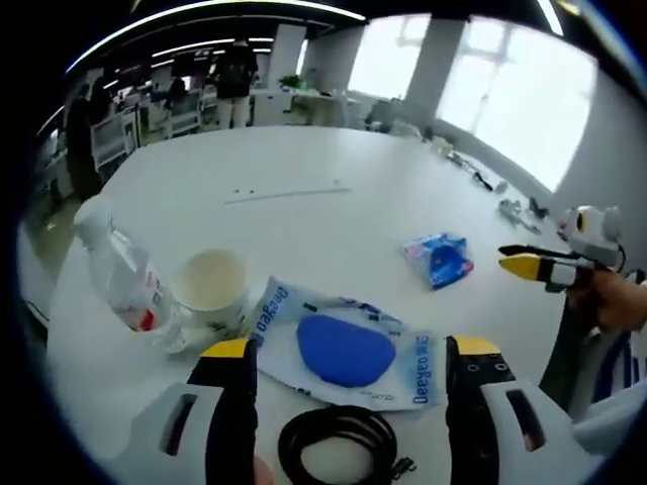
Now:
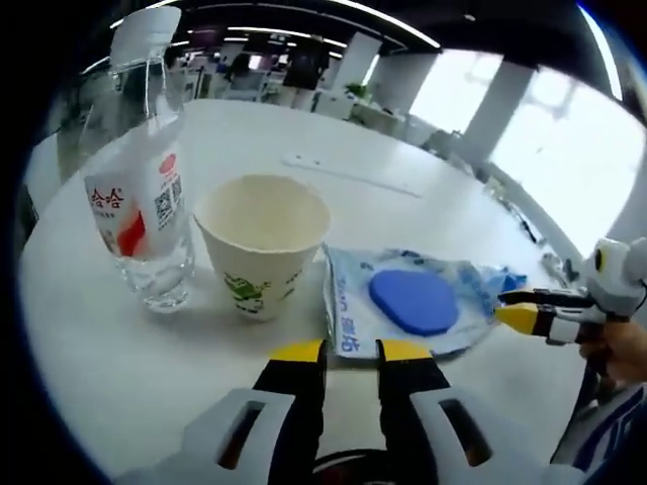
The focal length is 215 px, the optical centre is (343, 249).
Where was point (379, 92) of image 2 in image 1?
[315, 76]
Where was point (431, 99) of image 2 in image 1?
[367, 71]
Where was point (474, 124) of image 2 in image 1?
[414, 86]
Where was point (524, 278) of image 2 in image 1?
[463, 241]
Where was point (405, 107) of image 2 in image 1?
[343, 85]
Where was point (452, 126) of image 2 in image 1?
[392, 94]
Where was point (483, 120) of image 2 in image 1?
[422, 80]
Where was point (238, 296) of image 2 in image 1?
[215, 329]
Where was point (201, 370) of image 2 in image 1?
hidden
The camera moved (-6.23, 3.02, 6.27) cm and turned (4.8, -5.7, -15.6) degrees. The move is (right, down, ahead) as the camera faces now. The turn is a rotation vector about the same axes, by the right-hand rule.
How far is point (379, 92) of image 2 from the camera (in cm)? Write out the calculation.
Same point in image 1: (315, 76)
Lens distortion: too large to triangulate
Depth ≈ 432.2 cm
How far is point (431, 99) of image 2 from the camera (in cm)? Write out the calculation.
Same point in image 1: (367, 71)
Lens distortion: too large to triangulate
Depth ≈ 298.1 cm
